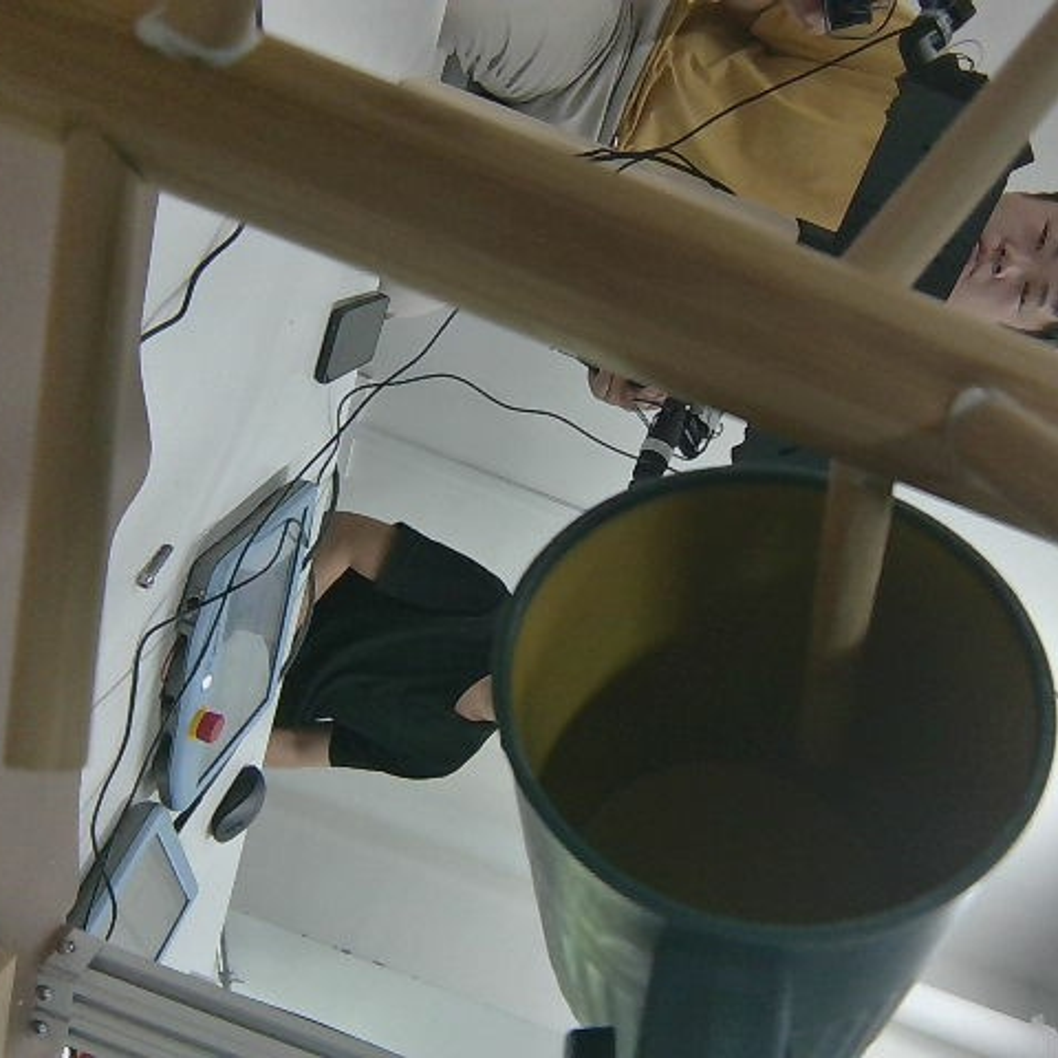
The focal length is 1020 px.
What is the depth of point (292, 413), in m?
1.00
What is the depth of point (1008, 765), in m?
0.14
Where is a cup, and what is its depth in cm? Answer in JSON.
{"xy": [790, 935], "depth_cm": 11.3}
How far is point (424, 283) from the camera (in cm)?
13.7
